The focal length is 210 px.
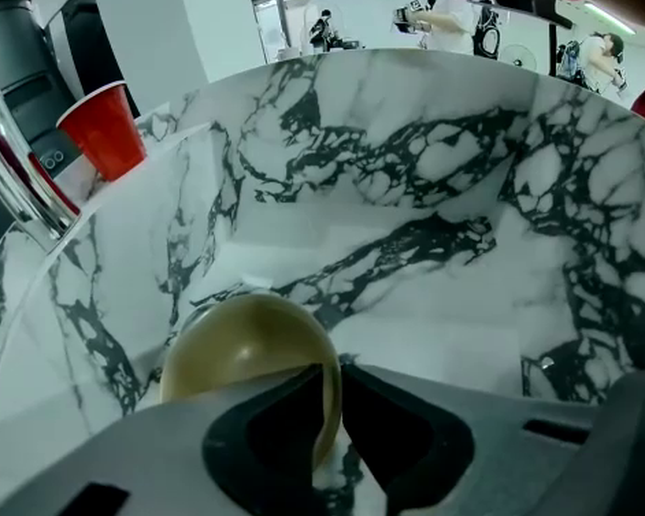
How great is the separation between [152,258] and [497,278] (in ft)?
1.048

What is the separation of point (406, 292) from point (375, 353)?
6.0cm

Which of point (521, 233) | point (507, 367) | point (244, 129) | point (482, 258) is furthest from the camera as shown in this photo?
point (244, 129)

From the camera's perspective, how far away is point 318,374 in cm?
9.4

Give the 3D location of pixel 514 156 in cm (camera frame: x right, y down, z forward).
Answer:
(18.3, -10.0, 14.3)

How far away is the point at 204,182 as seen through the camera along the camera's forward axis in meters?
0.207

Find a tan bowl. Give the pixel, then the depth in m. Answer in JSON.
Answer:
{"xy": [241, 348], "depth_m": 0.129}

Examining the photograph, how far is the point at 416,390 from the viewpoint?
0.067 metres

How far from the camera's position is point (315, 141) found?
20.5cm

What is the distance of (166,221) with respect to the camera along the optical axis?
6.69 inches

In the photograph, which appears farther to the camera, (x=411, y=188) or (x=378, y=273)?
(x=411, y=188)

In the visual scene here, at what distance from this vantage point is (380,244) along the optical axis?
0.209 m

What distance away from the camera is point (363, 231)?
22.4cm

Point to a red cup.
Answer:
(104, 134)

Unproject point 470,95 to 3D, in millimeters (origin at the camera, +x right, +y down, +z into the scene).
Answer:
(122, -139, 124)

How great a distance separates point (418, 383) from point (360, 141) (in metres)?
0.209

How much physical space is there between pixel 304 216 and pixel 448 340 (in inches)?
8.05

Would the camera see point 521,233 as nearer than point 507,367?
No

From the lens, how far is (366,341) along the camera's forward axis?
0.495 feet
